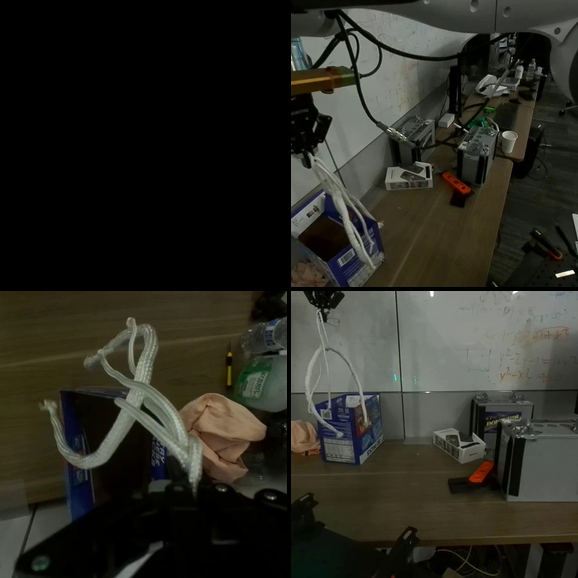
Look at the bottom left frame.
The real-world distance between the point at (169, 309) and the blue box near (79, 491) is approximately 44.2 cm.
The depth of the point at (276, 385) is 59.0 cm.
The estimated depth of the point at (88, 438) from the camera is 52.7 cm.
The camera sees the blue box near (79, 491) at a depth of 48.1 cm.
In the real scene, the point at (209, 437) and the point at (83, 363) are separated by 31.6 cm, point to point.
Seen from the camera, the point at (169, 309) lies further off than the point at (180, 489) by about 52.5 cm.
